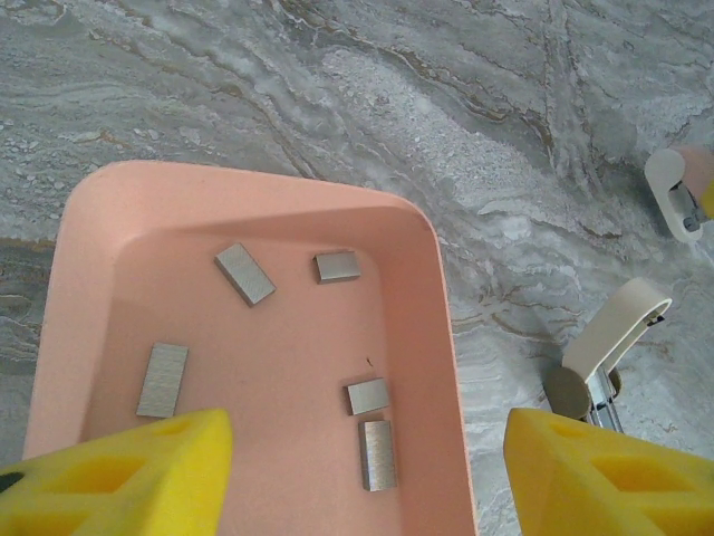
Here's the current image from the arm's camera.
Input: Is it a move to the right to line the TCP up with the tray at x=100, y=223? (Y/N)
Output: N
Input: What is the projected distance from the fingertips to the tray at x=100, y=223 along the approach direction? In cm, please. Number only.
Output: 7.4
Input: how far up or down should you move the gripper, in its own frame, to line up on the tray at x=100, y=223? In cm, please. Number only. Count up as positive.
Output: 2.0
